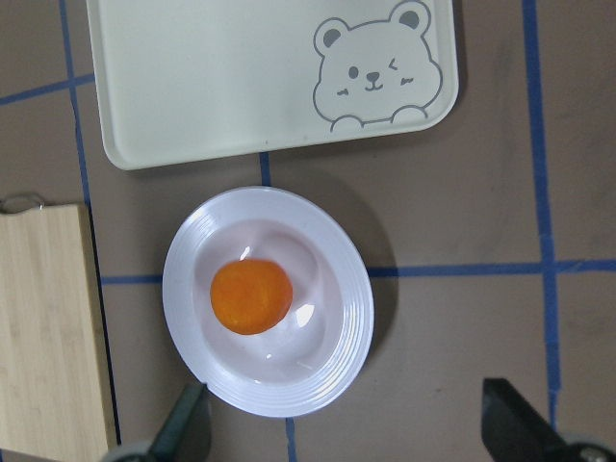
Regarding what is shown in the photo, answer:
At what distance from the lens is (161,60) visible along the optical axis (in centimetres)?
47.1

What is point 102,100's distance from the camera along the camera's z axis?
0.494m

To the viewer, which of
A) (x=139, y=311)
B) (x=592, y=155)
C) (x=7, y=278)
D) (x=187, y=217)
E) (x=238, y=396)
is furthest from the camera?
(x=7, y=278)

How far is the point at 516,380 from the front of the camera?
37.7 centimetres

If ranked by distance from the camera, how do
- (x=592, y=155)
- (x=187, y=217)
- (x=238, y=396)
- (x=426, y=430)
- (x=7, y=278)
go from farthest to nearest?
(x=7, y=278)
(x=187, y=217)
(x=238, y=396)
(x=426, y=430)
(x=592, y=155)

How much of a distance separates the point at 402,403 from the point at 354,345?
7.6 cm

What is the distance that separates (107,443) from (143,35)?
48.0 cm

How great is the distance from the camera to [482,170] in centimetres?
37.1

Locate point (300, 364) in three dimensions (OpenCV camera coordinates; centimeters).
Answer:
(-1.3, 13.3, 43.4)

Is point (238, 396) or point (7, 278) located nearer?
point (238, 396)

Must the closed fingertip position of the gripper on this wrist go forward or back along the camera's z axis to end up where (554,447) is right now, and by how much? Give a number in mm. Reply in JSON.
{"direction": "back", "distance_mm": 49}

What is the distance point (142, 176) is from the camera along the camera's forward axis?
19.61 inches

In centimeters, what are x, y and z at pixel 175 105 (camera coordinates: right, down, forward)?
(-14.6, -13.0, 47.0)

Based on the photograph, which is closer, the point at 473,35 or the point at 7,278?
the point at 473,35

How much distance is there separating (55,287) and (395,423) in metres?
0.427

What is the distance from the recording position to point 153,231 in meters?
0.501

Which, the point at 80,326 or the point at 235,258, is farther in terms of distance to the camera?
the point at 80,326

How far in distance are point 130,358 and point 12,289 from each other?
7.43 inches

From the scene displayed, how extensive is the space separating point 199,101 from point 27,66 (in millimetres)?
260

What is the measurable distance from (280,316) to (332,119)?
0.186m

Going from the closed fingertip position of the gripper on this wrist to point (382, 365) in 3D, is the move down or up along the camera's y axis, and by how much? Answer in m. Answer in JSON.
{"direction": "down", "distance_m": 0.069}

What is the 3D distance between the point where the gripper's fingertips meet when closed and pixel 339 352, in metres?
0.257

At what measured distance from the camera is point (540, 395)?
1.218ft

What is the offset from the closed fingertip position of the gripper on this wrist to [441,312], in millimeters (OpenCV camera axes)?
(102, 15, 235)

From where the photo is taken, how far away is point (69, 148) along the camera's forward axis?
21.00 inches

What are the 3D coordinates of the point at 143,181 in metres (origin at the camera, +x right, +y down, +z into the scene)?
(-0.190, -0.052, 0.498)

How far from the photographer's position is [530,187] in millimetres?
360
